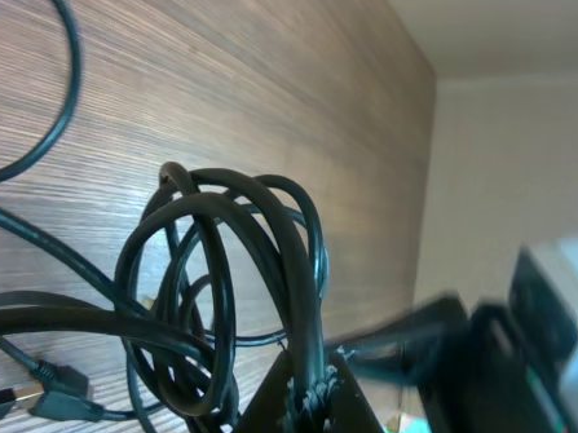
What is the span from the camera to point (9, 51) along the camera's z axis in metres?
0.249

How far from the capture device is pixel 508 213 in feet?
2.838

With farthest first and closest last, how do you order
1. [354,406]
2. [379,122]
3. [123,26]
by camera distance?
[379,122], [123,26], [354,406]

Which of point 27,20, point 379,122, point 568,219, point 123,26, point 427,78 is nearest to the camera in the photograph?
point 27,20

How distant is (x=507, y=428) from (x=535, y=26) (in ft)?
2.453

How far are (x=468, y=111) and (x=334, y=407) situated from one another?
0.986 metres

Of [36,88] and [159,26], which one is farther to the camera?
[159,26]

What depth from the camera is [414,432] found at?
3.100 feet

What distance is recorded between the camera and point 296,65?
1.594 feet

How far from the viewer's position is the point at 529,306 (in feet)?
0.548

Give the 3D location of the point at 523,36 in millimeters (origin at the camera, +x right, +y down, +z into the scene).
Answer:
(424, -325, 733)

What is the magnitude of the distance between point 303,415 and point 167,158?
305 mm

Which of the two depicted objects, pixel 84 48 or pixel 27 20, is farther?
pixel 84 48

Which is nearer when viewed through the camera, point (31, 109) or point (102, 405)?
point (31, 109)

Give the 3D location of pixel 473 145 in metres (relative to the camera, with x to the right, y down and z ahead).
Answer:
(0.414, -0.159, 0.914)

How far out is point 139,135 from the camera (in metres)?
0.323

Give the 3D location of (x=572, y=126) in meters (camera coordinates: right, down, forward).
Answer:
(0.572, -0.183, 0.810)

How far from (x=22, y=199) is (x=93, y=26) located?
0.123 m

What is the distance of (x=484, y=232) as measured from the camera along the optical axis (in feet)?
2.915

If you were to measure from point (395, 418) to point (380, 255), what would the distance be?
0.423 m

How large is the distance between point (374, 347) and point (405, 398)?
87.5cm

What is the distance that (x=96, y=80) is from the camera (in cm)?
29.2

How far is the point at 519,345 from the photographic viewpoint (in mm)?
177
